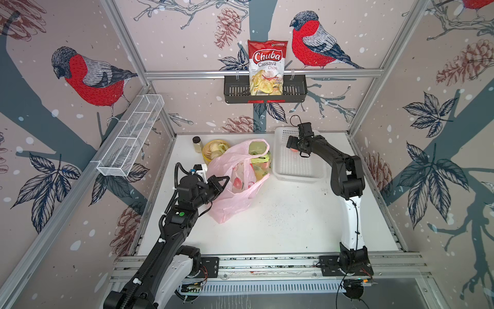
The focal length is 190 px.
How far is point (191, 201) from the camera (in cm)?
59.1
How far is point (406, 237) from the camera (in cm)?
85.0
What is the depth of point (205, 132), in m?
1.271
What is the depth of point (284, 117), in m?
1.216
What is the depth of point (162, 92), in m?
1.053
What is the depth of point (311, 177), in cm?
100.7
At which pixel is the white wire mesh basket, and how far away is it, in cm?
(130, 134), 80.0 cm
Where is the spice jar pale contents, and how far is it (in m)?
(197, 141), 1.063 m
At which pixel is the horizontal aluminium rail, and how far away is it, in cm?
(330, 73), 95.5 cm
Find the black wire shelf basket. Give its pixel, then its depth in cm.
(237, 88), 95.8 cm
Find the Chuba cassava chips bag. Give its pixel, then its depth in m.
(266, 75), 0.870 m
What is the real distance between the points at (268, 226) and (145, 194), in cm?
65.5
